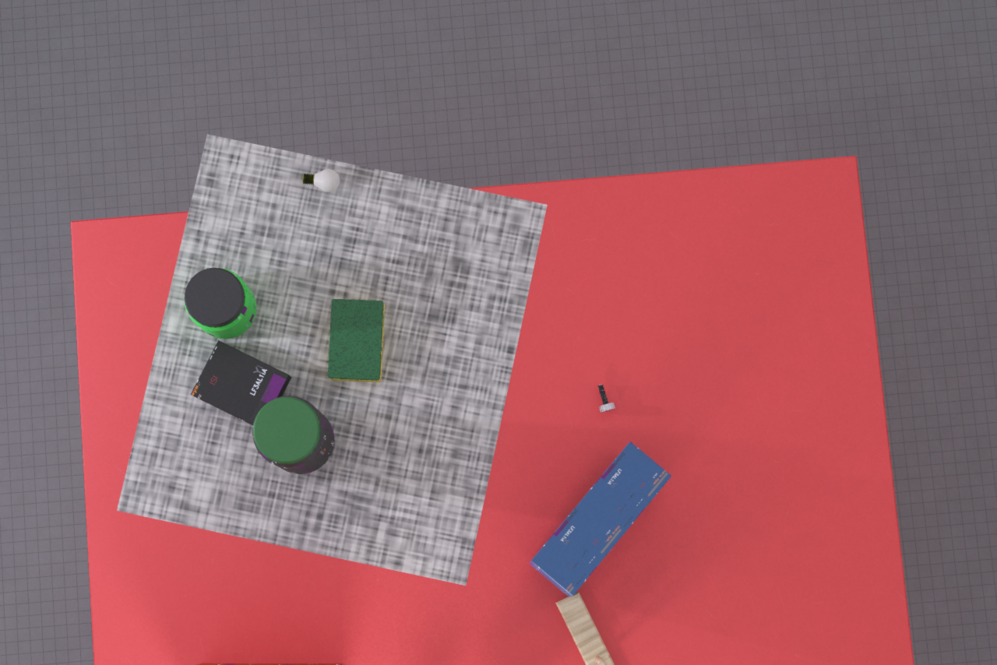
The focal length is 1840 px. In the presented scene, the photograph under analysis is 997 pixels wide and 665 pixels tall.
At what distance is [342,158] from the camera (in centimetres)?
308.2

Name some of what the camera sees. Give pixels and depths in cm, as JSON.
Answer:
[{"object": "bulb", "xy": [323, 180], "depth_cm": 223.2}, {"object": "sponge", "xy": [356, 340], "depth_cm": 220.5}]

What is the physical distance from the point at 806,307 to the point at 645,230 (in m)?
0.217

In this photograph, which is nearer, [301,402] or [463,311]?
[301,402]

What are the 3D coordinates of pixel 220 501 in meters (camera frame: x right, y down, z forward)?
(-0.334, 0.203, 2.206)

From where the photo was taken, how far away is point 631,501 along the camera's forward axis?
2005mm

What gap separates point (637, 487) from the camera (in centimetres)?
200.7

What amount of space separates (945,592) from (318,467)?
4.092ft

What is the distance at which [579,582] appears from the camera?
1993mm

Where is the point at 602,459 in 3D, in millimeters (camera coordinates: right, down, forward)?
(125, 153, 2210)

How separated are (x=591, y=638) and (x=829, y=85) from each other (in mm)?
1288

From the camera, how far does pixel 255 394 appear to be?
7.204 feet

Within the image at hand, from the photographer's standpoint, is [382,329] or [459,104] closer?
[382,329]

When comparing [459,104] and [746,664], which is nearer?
[746,664]

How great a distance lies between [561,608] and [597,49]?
1.234 m

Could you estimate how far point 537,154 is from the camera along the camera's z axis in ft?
10.106

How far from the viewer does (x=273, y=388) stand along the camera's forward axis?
2.197m

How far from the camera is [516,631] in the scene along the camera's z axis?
85.94 inches
